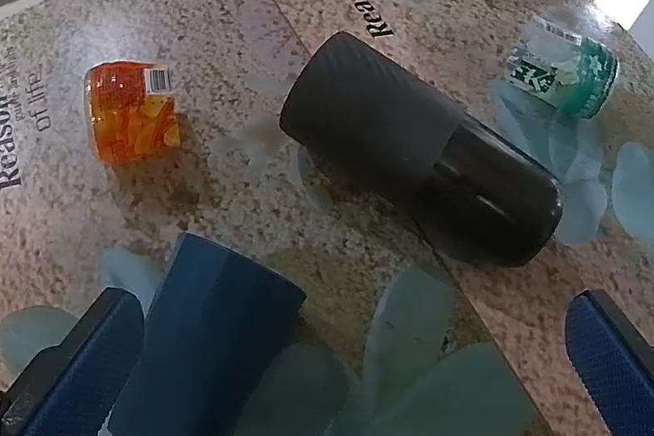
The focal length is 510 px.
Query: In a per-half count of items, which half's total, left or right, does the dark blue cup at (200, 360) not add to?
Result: right
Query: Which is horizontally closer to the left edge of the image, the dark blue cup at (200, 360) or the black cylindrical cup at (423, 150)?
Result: the dark blue cup
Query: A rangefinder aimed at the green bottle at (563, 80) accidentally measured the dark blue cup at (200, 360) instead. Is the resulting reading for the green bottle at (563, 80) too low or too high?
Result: too low
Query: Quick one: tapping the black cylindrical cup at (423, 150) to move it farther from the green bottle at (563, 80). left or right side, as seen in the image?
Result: right
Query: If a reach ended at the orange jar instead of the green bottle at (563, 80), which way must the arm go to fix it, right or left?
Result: right
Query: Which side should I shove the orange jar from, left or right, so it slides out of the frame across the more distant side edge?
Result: left
